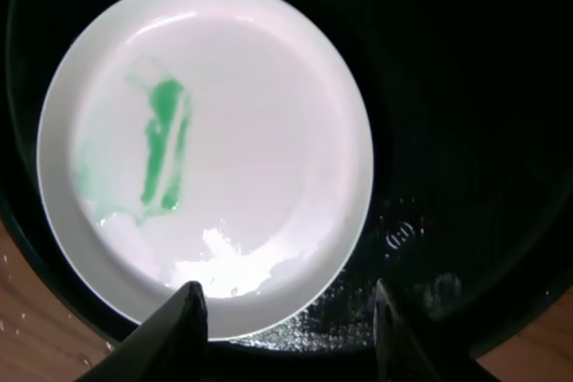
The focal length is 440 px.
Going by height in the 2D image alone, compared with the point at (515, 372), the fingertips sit higher.
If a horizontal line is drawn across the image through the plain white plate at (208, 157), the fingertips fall below it.
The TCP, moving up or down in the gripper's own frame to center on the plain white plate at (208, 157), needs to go 0.03m down.
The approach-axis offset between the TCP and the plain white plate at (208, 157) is 0.15m.
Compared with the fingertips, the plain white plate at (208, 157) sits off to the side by 0.04m to the left.
